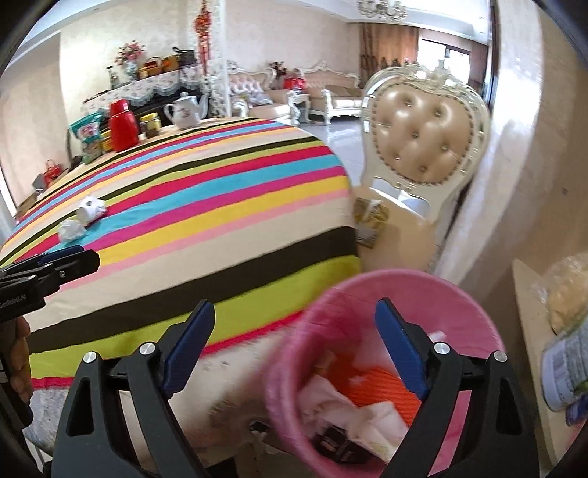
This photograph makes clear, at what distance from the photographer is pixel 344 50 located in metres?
3.787

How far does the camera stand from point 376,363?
0.249m

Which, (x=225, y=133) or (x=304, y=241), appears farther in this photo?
(x=225, y=133)

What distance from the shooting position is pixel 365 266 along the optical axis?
60.0 centimetres

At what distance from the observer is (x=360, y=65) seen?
411.7 centimetres

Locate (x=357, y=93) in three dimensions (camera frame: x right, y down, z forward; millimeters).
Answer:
(1366, -3349, 4156)

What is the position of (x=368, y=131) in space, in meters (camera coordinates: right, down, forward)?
(0.305, -0.471, 0.846)

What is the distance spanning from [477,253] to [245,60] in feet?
12.809

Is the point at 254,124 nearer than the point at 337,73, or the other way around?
the point at 254,124

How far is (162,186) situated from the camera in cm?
41.5

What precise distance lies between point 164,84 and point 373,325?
9.864 ft

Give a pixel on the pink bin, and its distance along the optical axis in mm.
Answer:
[459, 294], 204 mm

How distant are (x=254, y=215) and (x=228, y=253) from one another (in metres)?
0.082

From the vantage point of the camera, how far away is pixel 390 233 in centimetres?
67.2

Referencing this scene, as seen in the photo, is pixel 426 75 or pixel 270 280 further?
pixel 426 75

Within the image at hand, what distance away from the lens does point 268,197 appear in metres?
0.364

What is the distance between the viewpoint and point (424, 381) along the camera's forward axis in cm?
6.1

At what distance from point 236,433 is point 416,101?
3.272 feet
